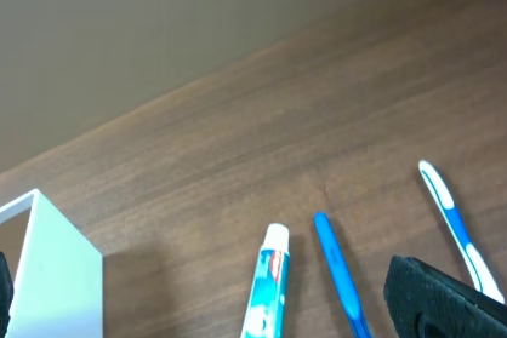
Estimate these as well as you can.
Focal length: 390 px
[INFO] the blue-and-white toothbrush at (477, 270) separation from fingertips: 21cm.
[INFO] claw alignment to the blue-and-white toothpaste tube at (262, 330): 3cm to the right; 15cm down.
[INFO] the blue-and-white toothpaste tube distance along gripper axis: 10cm.
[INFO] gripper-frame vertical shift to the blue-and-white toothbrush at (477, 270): 10cm down.
